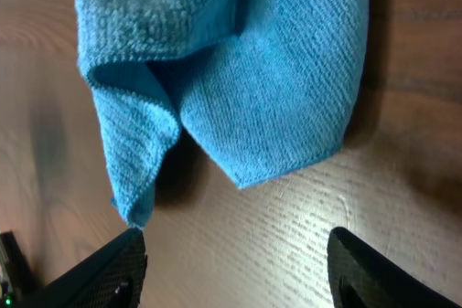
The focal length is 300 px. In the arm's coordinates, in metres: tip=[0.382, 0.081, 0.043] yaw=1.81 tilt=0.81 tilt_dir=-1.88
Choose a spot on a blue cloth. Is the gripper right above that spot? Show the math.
Blue cloth: pixel (221, 57)
Where the gripper would land: (313, 215)
Error right in the image ≈ -0.040 m
Error up in the image ≈ 0.075 m
Image right, in the arm's axes = (cos(yaw), sin(yaw)) = (cos(1.81), sin(1.81)) = (-0.237, 0.972)
Image up, in the arm's axes = (-sin(yaw), cos(yaw)) = (-0.972, -0.237)
Move = error right · image right + error up · image up = -0.040 · (-0.237, 0.972) + 0.075 · (-0.972, -0.237) = (-0.063, -0.057) m
Goal = tip + move = (0.382, 0.081) + (-0.063, -0.057) = (0.319, 0.024) m
Distance to move = √((-0.063)² + (-0.057)²) = 0.085 m
Lined up (within 0.02 m)? 0.085 ≥ 0.02, so no
